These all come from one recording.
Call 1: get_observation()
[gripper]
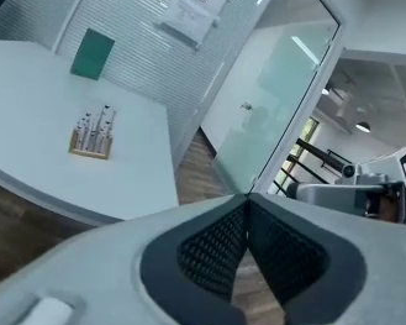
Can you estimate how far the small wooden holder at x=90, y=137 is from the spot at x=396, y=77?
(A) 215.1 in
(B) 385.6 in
A
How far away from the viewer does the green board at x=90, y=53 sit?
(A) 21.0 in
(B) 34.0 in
B
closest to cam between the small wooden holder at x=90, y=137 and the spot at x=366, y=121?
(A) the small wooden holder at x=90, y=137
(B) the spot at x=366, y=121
A
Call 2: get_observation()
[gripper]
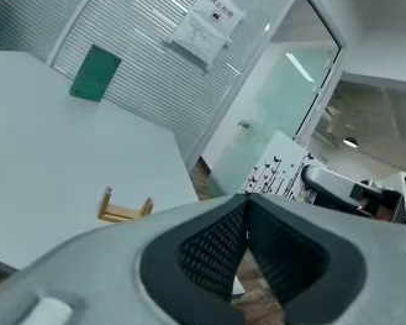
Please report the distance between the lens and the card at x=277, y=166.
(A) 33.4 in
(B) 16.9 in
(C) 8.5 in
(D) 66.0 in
C
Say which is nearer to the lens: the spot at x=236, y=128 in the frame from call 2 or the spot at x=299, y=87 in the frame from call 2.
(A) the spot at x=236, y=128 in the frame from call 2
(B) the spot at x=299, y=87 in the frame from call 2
B
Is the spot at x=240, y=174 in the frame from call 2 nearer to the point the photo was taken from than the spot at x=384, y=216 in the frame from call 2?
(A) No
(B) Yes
A
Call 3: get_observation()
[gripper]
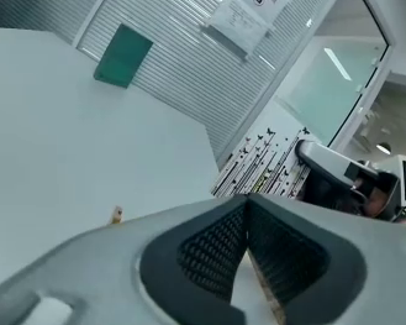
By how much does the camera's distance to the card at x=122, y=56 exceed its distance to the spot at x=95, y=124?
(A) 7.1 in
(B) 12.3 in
A
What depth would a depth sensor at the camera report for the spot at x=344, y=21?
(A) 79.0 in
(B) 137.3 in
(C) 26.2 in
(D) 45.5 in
D
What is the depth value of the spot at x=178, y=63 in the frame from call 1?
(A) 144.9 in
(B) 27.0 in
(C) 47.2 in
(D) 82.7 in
C
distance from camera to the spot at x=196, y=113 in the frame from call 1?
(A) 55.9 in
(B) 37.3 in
A
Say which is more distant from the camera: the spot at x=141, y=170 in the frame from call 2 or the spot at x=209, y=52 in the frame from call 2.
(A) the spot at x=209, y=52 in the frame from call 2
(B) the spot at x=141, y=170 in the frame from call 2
A
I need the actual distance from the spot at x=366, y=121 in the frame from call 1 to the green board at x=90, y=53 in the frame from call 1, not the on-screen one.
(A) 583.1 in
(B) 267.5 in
B
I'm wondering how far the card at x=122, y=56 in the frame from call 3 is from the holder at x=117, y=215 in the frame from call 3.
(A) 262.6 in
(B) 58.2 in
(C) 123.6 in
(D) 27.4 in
D
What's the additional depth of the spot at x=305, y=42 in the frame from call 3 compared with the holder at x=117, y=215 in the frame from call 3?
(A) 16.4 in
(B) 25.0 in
B
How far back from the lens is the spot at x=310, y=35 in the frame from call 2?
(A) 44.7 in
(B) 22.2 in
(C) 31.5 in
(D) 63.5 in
D
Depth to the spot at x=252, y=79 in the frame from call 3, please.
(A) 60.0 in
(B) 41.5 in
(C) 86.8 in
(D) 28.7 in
B
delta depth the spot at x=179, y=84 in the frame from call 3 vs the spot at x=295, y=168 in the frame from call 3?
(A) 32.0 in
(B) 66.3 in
A
